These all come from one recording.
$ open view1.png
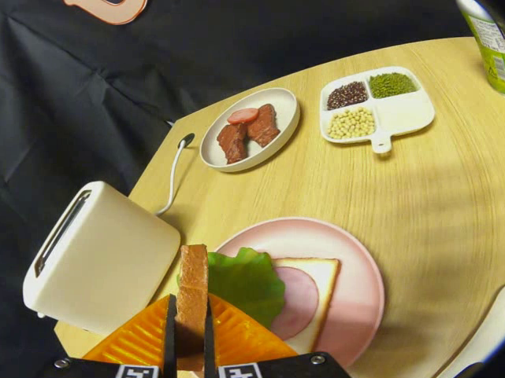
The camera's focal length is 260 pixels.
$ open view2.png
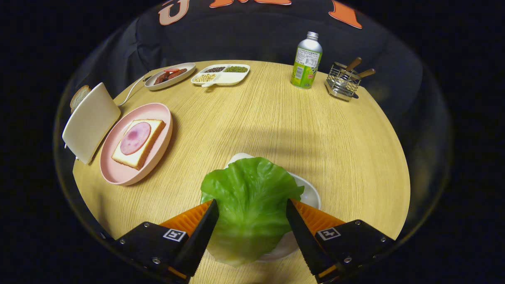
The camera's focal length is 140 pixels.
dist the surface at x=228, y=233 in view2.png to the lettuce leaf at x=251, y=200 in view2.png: 2.0 inches
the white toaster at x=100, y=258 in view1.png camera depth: 10.1 inches
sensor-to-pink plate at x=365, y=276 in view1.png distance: 7.1 inches
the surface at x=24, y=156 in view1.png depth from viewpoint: 26.3 inches
